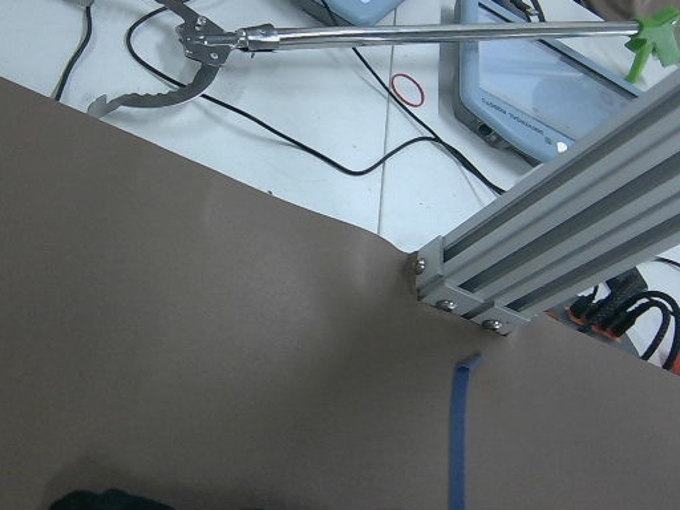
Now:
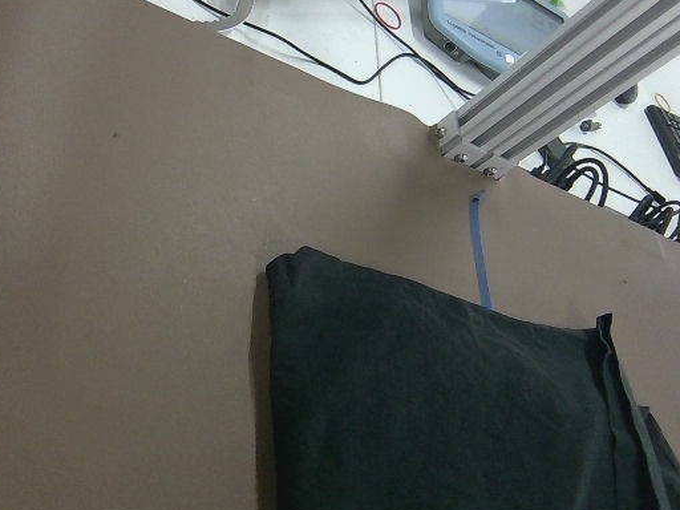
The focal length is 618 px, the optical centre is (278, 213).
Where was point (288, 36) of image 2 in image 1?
[264, 114]
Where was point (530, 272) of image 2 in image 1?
[542, 488]
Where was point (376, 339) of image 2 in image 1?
out of view
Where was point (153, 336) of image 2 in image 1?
out of view
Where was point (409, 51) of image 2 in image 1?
[430, 134]
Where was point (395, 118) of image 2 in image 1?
[356, 243]
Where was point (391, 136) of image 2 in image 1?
[342, 269]
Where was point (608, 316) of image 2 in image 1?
out of view
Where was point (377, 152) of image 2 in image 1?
[315, 294]
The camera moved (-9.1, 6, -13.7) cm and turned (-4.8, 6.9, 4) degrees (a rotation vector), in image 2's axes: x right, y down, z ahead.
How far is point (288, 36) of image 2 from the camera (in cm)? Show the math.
Same point in image 1: (264, 114)
Lens distortion: small
Corrected for the turn = (264, 114) rotated by (4.8, -6.9, -4) degrees = (179, 63)
Shift in x = 179 - 288 = -109 px
Pixels from centre = 179 - 278 = -99 px
Depth = (focal length * move right - pixels from centre * move ahead) / shift = (618 * (-9.1) - (-99) * (-13.7)) / (-109) = (-5623.8 - 1356.3) / (-109) = -6980.1 / (-109) = 64.0 cm
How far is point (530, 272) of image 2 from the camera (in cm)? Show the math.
Same point in image 1: (542, 488)
Lens distortion: small
Corrected for the turn = (542, 488) rotated by (4.8, -6.9, -4) degrees = (467, 403)
Shift in y = 403 - 272 = 131 px
Pixels from centre = 403 - 213 = 190 px
Depth = (focal length * move down - pixels from centre * move ahead) / shift = (618 * 6 - 190 * (-13.7)) / 131 = (3708 - (-2603)) / 131 = 6311 / 131 = 48.2 cm
